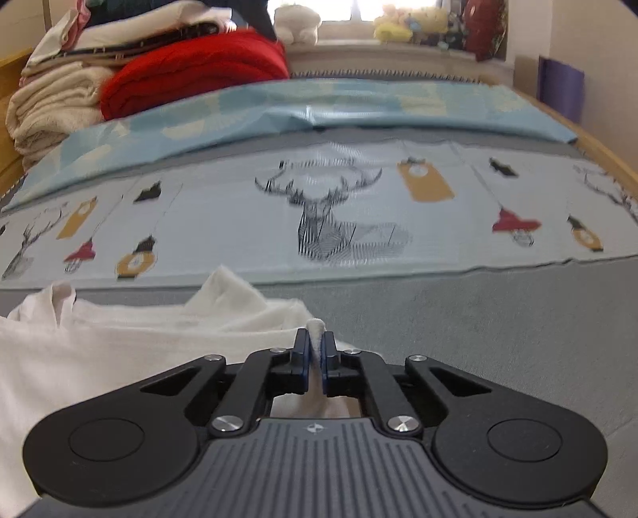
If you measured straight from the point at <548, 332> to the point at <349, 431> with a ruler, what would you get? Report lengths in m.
My estimate is 0.26 m.
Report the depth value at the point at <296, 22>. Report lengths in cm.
The depth is 94 cm.
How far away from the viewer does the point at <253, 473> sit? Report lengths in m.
Its depth is about 0.04 m.
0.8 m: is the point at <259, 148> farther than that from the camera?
No.
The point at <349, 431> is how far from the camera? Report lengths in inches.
It's 2 in away.
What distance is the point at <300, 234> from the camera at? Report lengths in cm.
33 cm from the camera.
